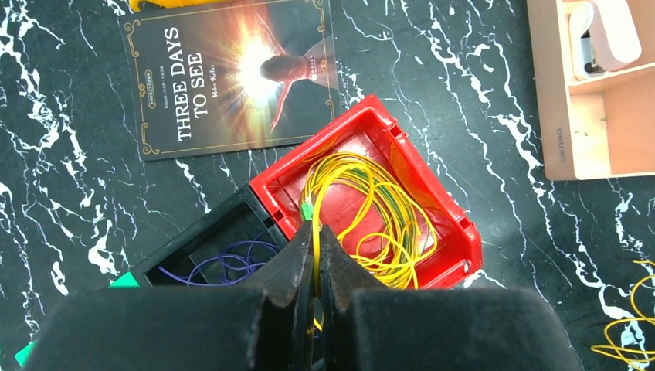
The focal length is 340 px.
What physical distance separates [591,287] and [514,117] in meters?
0.185

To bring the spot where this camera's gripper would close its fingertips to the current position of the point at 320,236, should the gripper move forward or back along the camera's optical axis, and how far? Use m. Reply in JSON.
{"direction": "back", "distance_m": 0.025}

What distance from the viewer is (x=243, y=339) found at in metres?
0.031

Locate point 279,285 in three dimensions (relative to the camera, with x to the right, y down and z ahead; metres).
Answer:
(-0.010, 0.023, 0.078)

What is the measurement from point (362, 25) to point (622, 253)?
0.341 metres

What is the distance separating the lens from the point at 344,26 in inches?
13.27

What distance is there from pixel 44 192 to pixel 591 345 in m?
0.583

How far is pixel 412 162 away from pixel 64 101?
36.5 cm

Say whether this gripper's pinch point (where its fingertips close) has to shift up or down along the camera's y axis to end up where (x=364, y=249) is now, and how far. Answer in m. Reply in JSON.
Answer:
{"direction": "down", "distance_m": 0.042}

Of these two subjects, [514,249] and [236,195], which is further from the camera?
[514,249]

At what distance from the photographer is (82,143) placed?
35.1 cm

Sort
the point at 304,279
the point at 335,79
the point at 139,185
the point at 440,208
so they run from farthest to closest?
the point at 139,185
the point at 335,79
the point at 440,208
the point at 304,279

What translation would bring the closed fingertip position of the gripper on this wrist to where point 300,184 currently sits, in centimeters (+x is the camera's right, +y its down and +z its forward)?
(-1.6, -2.2, 15.7)

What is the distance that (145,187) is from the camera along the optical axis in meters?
0.347

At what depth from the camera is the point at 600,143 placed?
1.055ft

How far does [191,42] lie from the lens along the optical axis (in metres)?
0.330

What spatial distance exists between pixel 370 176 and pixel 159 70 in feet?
0.777

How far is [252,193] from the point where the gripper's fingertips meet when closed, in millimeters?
124

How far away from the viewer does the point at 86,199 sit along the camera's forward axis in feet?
1.150

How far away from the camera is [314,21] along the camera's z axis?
323 mm

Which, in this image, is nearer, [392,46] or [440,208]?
[440,208]

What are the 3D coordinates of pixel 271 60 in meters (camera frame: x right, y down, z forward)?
(-0.049, -0.126, 0.328)

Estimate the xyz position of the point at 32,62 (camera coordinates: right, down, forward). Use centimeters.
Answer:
(-31.0, -13.5, 35.4)

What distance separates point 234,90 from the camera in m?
0.332

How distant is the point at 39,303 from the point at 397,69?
1.478 ft

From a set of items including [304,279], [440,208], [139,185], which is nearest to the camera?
[304,279]

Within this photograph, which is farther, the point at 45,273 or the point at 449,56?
the point at 45,273
